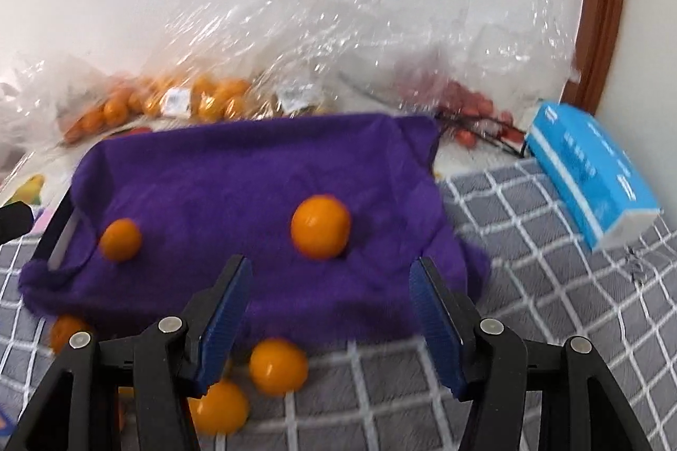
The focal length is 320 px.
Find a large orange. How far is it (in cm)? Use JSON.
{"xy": [320, 228], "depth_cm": 20.8}
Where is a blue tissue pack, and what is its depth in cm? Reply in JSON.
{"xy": [600, 211], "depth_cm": 20.0}
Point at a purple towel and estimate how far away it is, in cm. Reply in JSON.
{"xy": [206, 192], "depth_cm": 28.3}
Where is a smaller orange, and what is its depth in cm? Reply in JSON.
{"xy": [121, 240], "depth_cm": 20.6}
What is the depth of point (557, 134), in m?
0.259
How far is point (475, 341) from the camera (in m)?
0.069
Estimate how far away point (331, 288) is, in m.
0.209
